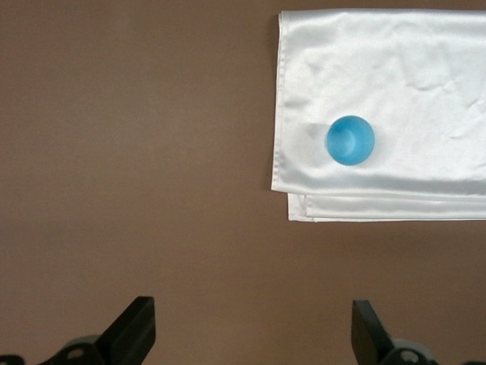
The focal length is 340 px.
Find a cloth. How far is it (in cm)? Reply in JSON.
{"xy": [429, 107], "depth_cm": 58.4}
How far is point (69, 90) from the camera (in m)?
0.587
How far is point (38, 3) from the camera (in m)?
0.574
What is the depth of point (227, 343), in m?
0.631
